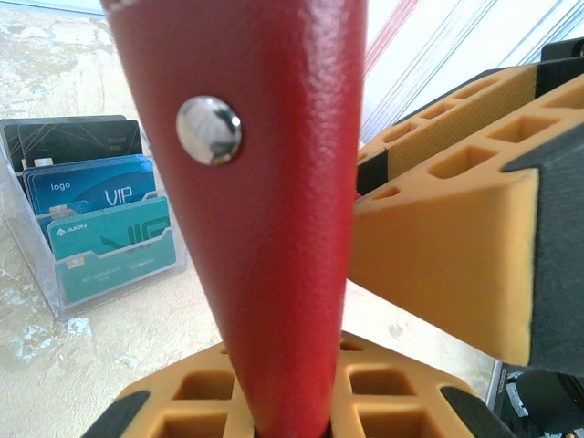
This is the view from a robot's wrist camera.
1. For the sleeved teal credit card near (112,246) to have a larger x coordinate than the metal stud, which way must the x-axis increase across the image: right or left?
Left.
2. The sleeved teal credit card near (112,246) is not as close as the metal stud to which side edge of the photo, right or left?
Right.
3. Which is more likely to get stuck when fed through a small hole, the sleeved teal credit card near (112,246) or the metal stud?
The sleeved teal credit card.
4. If the camera may only move in a straight line, which of the metal stud or the sleeved teal credit card near (112,246) is the longer trip to bump?
The sleeved teal credit card.
